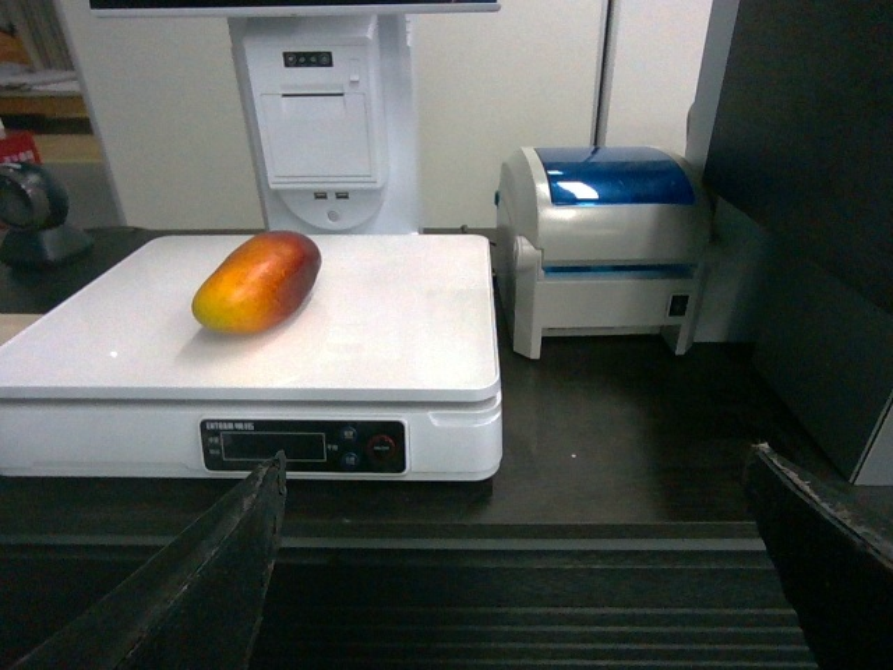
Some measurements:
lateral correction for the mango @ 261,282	left
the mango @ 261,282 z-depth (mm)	385
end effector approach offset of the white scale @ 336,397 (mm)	209
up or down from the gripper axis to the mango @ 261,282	down
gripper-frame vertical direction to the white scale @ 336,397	down
